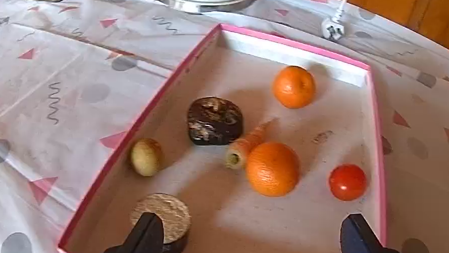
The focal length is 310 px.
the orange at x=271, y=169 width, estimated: 36 millimeters.
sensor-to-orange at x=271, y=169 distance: 203 millimeters.
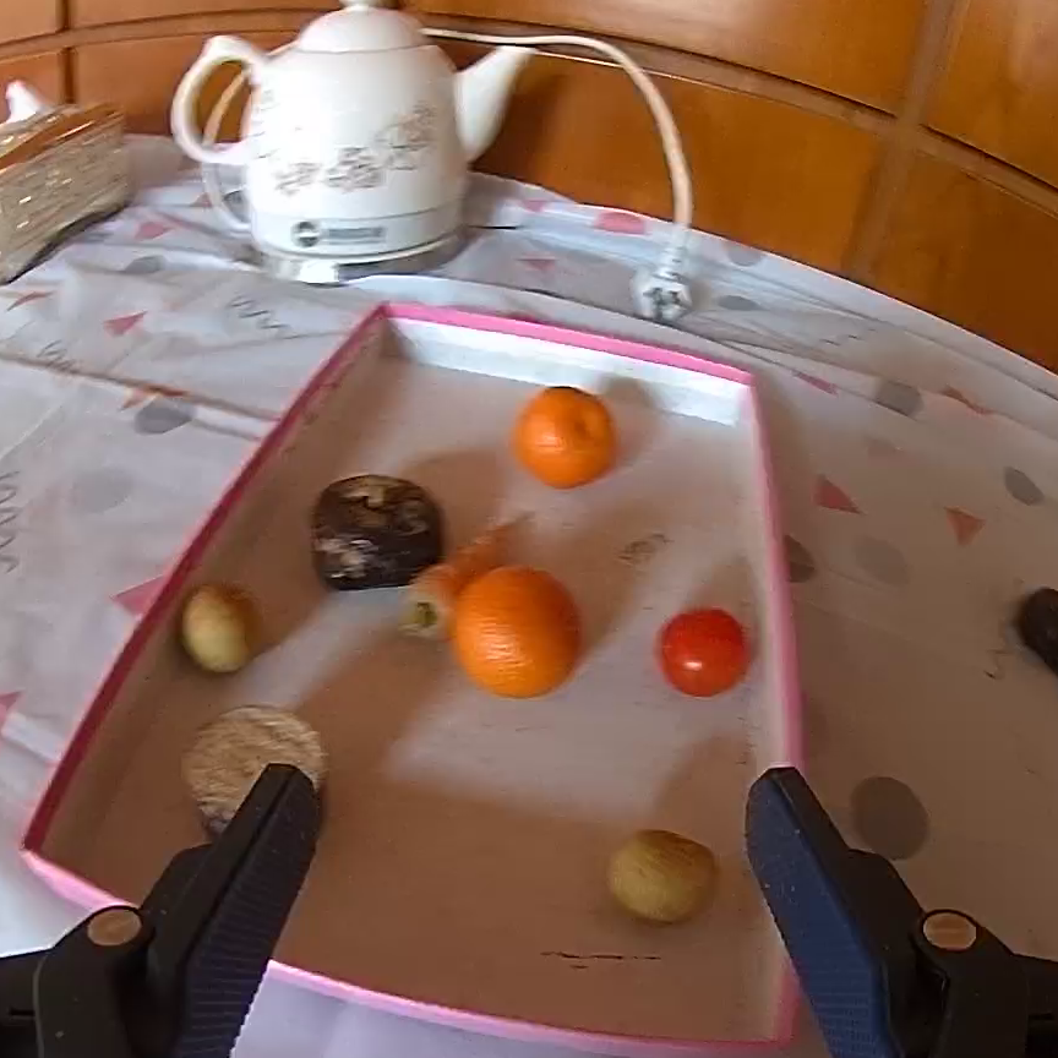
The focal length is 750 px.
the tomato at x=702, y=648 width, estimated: 28 millimeters.
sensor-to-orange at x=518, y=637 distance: 207 millimeters.
